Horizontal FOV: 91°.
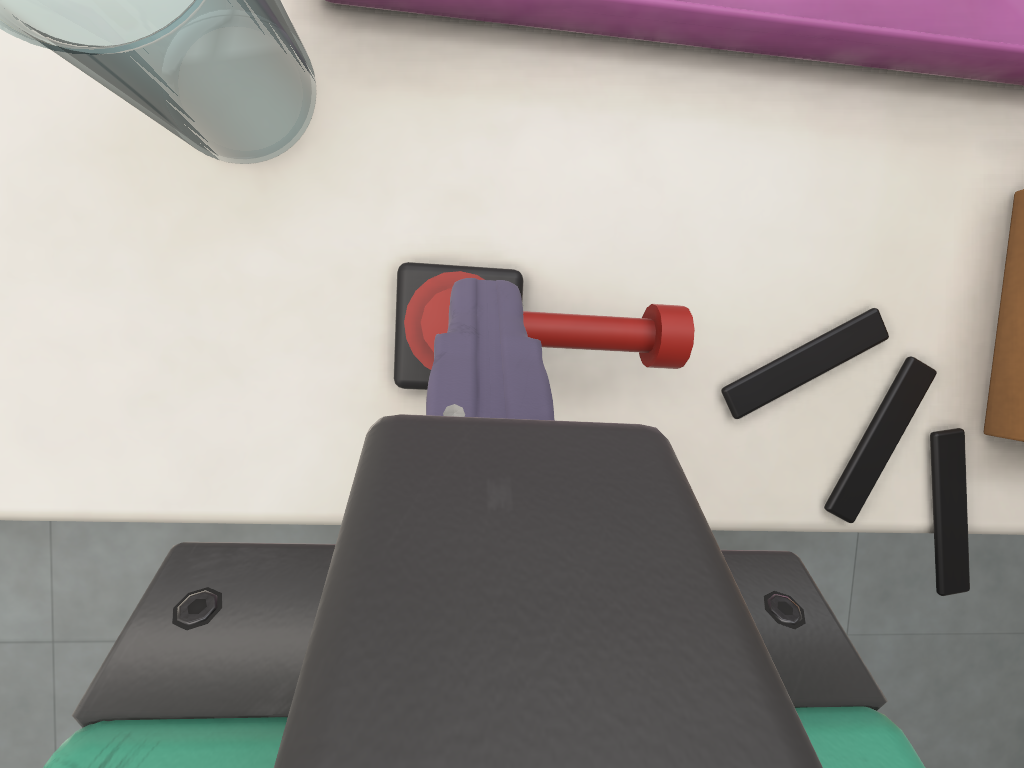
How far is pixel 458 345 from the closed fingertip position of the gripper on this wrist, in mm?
46

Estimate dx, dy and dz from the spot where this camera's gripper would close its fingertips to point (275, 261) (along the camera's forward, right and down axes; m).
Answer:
(0.132, -0.131, -0.046)

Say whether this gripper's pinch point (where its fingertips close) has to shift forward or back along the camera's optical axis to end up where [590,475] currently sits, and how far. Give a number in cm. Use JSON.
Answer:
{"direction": "back", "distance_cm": 12.1}

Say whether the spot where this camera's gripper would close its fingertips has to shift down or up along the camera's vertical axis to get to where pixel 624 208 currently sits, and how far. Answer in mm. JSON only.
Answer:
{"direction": "up", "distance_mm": 84}

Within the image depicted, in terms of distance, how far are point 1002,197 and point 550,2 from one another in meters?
0.329

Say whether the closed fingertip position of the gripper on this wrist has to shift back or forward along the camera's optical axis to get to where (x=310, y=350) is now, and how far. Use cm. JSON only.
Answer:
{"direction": "forward", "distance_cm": 13.9}

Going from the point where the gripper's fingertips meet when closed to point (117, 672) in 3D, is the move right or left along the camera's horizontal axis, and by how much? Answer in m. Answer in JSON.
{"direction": "left", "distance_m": 0.029}

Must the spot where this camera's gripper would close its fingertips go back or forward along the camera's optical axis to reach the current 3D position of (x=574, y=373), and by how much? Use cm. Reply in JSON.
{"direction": "forward", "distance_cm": 15.6}

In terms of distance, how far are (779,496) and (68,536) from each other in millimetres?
1324

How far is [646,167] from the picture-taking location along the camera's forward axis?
0.316 m

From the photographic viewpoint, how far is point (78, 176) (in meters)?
0.284

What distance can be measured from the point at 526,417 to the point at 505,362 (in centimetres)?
2.1

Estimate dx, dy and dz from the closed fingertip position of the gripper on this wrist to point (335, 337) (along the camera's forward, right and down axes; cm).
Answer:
(13.9, -9.8, -0.1)

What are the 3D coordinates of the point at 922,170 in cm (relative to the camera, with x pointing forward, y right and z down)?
(33.4, 27.3, -14.2)

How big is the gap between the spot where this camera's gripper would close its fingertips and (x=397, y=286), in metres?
0.147

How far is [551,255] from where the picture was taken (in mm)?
314

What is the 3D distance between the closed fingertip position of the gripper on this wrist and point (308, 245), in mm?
183

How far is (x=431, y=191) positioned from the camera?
0.997ft

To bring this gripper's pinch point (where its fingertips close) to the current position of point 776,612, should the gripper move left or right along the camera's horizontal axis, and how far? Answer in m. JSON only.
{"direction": "right", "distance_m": 0.041}

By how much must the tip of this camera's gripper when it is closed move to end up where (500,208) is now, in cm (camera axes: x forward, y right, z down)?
(14.3, 0.2, -8.1)
